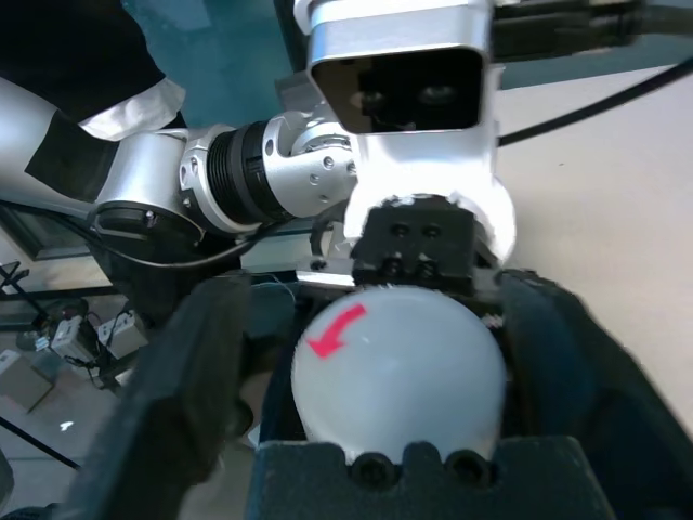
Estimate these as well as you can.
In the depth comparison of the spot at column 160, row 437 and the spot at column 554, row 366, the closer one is the spot at column 160, row 437.
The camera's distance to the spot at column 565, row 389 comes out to 90 mm.
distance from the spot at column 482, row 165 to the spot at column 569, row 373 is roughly 101 mm
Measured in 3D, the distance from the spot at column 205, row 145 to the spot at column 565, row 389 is 219 mm.
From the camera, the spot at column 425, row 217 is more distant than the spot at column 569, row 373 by 61 mm.
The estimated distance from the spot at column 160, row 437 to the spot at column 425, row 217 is 109 mm.
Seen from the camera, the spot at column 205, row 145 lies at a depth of 244 mm.
